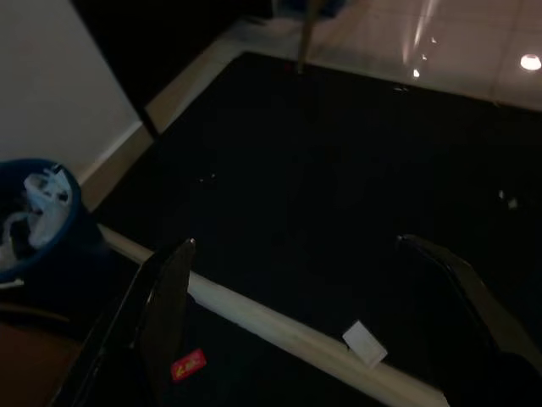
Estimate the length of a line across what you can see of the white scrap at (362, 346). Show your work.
Real span ≈ 5.5 cm
Endpoints: (355, 353), (374, 336)
Span in the image = √((374 − 355)² + (353 − 336)²) = 25 px
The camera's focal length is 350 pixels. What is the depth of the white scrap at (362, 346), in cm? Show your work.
Depth = focal length × real span ÷ span in the image = 350 × 5.5 ÷ 25 = 77.0 cm
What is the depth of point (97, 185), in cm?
106.3
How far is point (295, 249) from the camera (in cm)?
90.2
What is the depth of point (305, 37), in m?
1.240
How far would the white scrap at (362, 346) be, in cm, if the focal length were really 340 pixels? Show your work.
Depth = focal length × real span ÷ span in the image = 340 × 5.5 ÷ 25 = 74.8 cm
